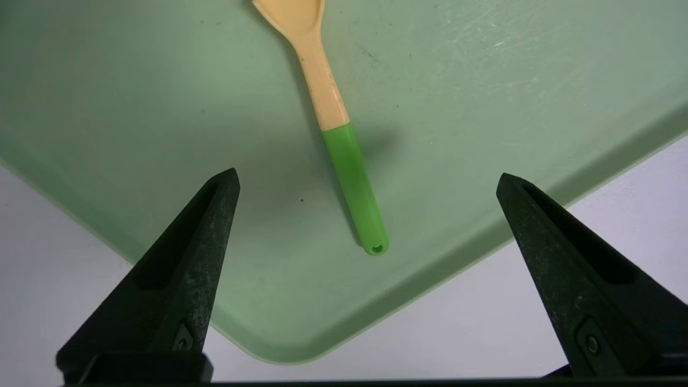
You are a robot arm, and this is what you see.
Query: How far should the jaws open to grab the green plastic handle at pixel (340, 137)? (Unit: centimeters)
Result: 1.4
